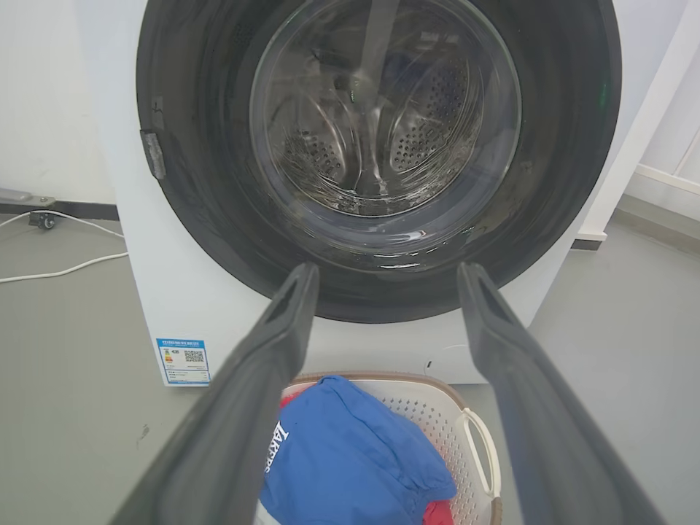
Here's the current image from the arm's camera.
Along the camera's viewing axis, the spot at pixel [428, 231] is 49 centimetres out.
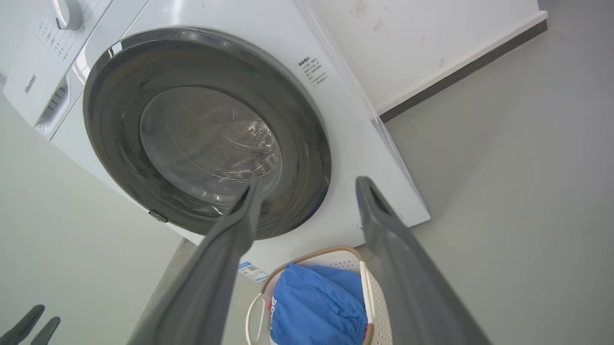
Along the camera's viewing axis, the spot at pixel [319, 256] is 59 centimetres out.
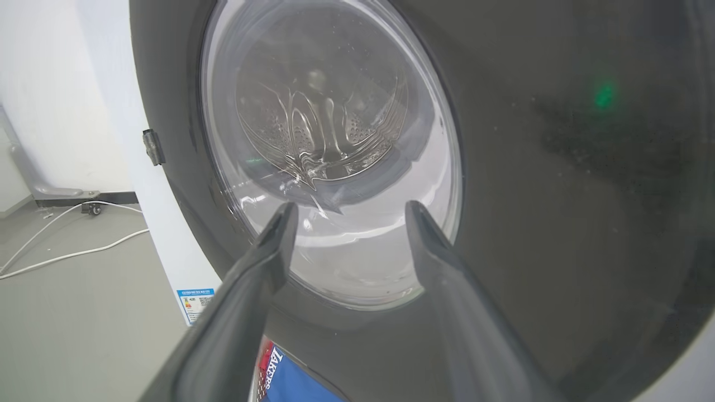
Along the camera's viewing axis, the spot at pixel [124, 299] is 68 centimetres out.
